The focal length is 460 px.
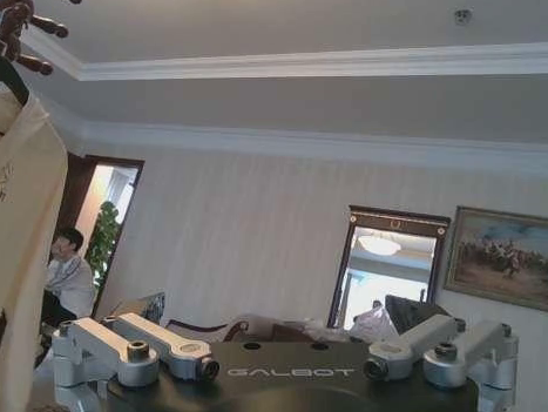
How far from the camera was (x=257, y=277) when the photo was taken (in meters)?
3.776

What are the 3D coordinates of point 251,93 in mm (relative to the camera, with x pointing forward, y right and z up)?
(3415, -169, 845)

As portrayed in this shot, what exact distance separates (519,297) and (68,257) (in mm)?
3305

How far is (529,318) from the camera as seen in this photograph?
2928 mm

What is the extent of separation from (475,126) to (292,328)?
1.830m

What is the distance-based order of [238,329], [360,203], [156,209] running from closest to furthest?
1. [238,329]
2. [360,203]
3. [156,209]

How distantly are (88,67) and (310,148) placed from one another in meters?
2.055

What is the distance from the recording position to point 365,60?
9.206 ft

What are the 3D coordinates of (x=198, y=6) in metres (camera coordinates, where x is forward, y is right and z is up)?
(2.720, -0.454, 1.208)

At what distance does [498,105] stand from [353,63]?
0.899 metres

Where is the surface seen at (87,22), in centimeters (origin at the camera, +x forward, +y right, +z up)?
(320.1, -134.4, 132.1)

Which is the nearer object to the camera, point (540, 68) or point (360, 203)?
point (540, 68)

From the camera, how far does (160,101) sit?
4.006 m

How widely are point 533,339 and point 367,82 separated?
1886mm

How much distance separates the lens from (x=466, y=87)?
8.822 feet

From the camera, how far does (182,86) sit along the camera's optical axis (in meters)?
3.581

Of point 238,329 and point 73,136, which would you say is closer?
point 238,329

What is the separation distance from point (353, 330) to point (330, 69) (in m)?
1.690

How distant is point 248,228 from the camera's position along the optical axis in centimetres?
394.9

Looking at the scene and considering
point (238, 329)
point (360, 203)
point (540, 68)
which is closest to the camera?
point (540, 68)

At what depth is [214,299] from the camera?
3888 millimetres

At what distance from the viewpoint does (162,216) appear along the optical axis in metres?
4.385
